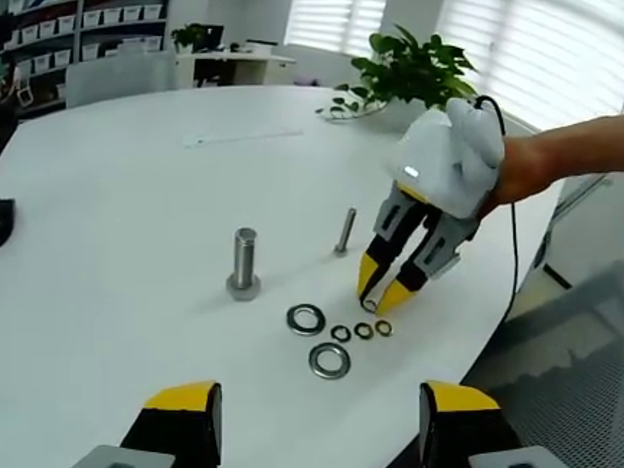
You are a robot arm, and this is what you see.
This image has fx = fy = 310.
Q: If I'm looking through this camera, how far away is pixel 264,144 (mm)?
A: Approximately 615 mm.
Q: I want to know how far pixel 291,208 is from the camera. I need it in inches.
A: Its depth is about 16.8 in.
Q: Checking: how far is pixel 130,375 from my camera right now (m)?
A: Estimated at 0.190 m.
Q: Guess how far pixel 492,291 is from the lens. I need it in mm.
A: 360 mm from the camera.
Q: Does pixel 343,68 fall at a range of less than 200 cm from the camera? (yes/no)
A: No
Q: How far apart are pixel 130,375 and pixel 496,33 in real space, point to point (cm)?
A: The distance is about 309.3 cm.
